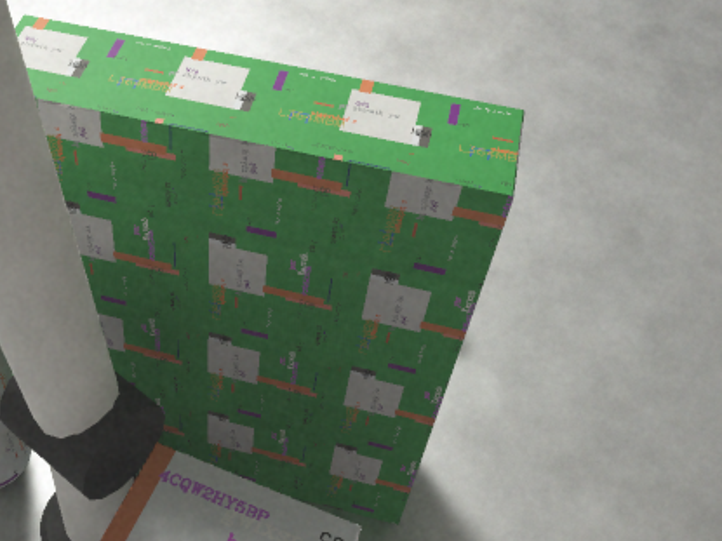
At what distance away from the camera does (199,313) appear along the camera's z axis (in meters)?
0.46

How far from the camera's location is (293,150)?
370 millimetres

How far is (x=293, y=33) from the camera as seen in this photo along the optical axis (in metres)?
0.88

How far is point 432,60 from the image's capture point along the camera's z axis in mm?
877

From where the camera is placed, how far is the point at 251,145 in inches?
14.57

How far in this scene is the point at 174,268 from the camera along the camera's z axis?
0.43 m

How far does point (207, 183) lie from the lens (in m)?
0.39

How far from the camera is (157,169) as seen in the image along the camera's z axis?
1.276ft

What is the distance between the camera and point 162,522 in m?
0.39
